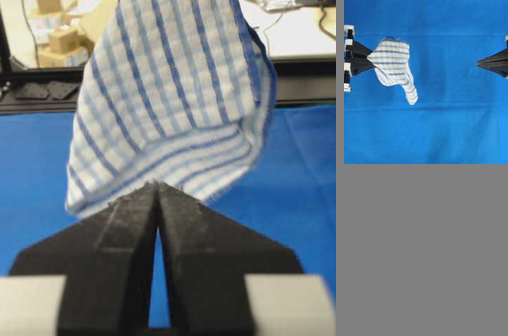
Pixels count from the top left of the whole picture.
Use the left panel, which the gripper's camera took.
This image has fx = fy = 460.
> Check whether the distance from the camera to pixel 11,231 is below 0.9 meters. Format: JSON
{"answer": true}
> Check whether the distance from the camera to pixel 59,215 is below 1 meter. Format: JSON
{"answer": true}
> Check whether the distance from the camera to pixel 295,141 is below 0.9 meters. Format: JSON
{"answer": true}
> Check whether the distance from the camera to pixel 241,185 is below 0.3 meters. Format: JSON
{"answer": false}
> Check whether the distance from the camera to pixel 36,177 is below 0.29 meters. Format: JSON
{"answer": false}
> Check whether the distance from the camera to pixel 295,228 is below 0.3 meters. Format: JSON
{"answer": false}
